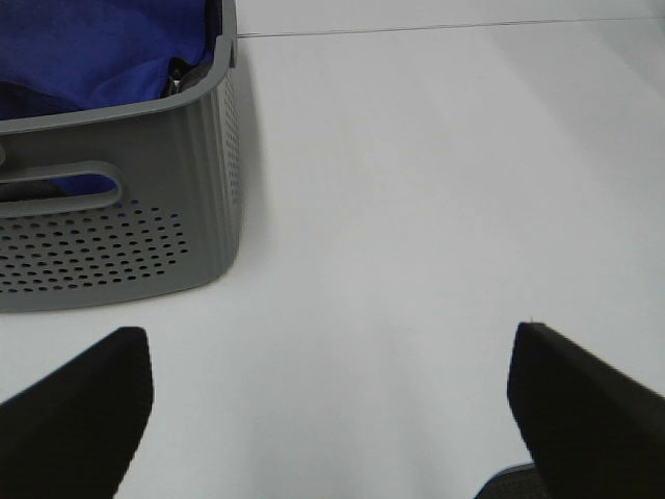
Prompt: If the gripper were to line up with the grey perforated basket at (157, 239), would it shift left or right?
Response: left

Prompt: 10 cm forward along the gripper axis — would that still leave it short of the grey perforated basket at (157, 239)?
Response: yes

